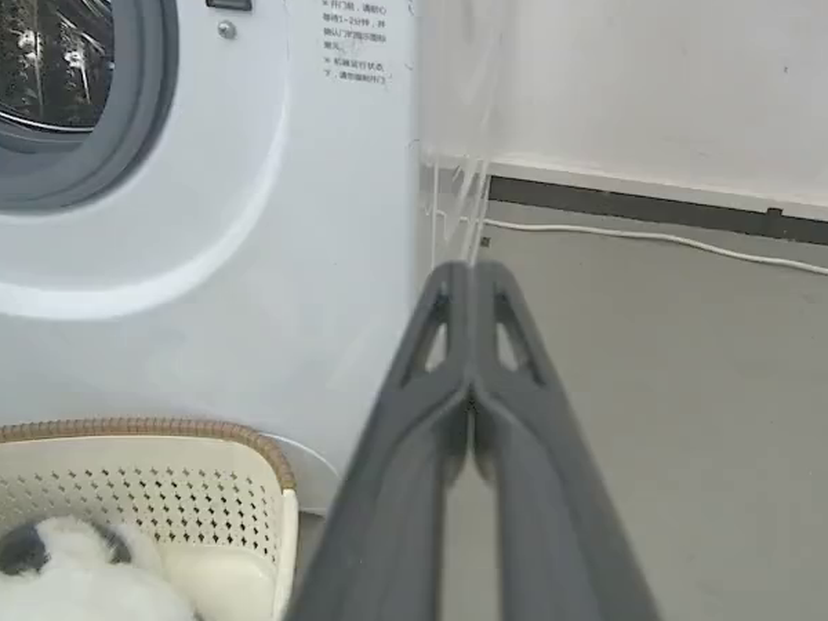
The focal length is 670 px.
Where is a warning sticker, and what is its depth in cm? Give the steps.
Pixel: (356, 18)
Opposite edges: (322, 29), (389, 29)
Size in pixels = 389 - 322 = 67 px
True size ≈ 3.2 cm
Depth = focal length * true size / size in pixels = 670 * 3.2 / 67 = 32.0 cm
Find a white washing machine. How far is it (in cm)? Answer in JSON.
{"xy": [135, 209], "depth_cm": 42.8}
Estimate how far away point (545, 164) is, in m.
0.940
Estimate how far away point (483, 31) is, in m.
0.578
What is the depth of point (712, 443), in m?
0.698
